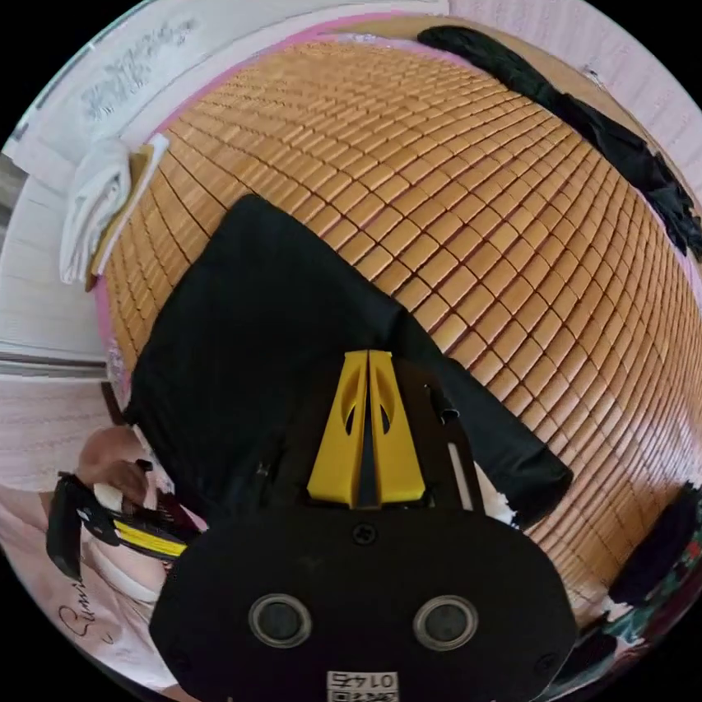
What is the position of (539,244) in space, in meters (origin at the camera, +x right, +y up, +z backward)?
(0.212, 0.123, -0.192)

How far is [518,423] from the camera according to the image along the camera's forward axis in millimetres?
182

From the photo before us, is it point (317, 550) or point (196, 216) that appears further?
point (196, 216)

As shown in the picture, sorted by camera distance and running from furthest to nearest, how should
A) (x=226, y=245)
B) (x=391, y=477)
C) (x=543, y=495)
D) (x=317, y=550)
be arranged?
(x=226, y=245), (x=543, y=495), (x=391, y=477), (x=317, y=550)

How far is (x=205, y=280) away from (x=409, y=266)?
23.6cm

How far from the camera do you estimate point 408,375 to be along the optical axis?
9.8 cm

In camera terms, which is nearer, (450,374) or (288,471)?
(288,471)

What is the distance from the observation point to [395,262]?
217 millimetres

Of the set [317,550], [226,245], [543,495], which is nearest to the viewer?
[317,550]

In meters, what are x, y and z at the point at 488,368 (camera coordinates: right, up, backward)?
(0.133, -0.017, -0.200)

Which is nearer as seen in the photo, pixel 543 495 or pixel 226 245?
pixel 543 495

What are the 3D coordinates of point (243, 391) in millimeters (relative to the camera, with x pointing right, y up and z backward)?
(-113, -42, -226)

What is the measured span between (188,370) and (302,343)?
156 millimetres

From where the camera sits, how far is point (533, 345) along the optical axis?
191 millimetres

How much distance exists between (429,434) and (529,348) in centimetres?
19.9

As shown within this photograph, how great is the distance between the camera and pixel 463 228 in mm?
207

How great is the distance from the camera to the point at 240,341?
0.755 ft

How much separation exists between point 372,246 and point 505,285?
0.143 meters

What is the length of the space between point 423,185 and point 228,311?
0.856 ft

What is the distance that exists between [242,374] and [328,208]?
0.203 metres

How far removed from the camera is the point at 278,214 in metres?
0.230

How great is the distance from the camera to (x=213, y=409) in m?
0.232

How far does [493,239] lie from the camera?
0.658ft
